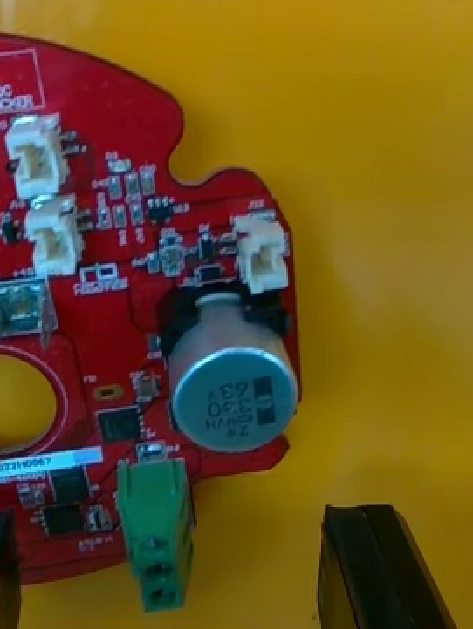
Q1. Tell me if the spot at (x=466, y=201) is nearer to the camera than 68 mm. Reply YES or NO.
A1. NO

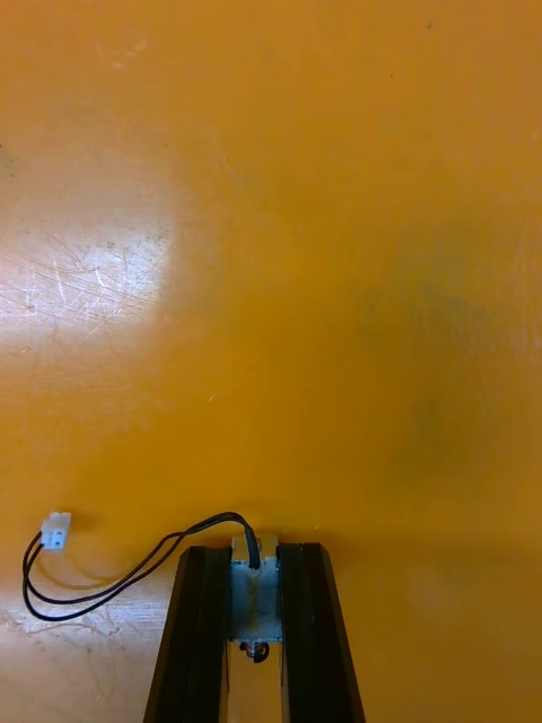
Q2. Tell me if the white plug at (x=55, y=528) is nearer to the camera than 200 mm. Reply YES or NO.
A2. YES

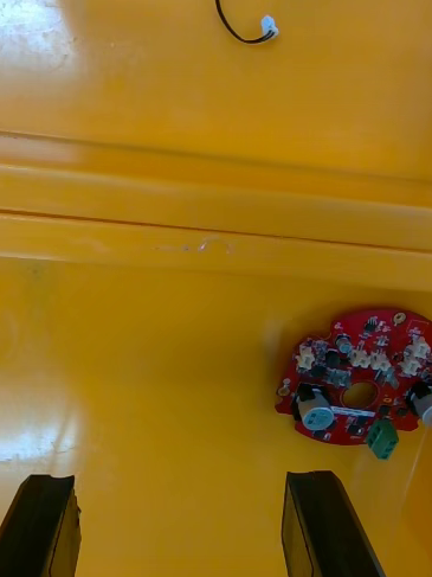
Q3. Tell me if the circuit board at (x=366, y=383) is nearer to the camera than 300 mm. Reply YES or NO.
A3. YES

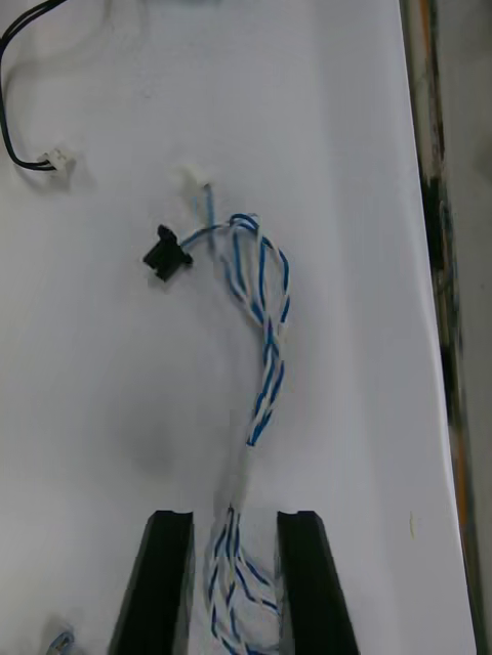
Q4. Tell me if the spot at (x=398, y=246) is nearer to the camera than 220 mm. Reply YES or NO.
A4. YES

